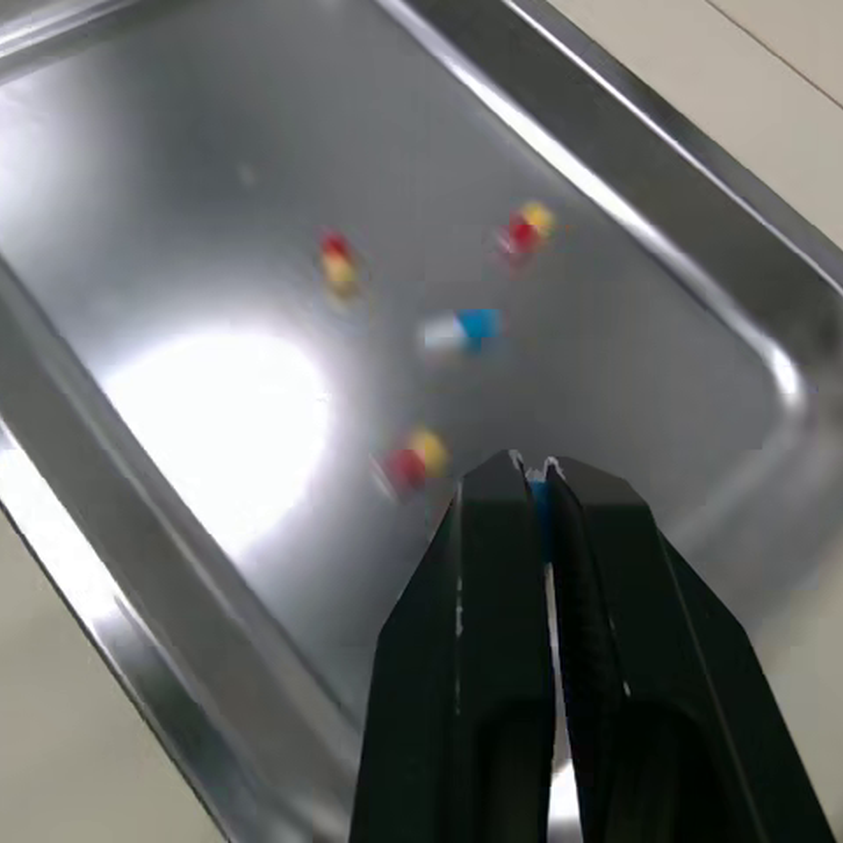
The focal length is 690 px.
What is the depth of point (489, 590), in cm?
6.6
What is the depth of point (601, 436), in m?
0.196
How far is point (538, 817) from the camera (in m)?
0.061
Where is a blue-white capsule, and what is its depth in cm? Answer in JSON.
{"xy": [459, 332], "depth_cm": 20.4}
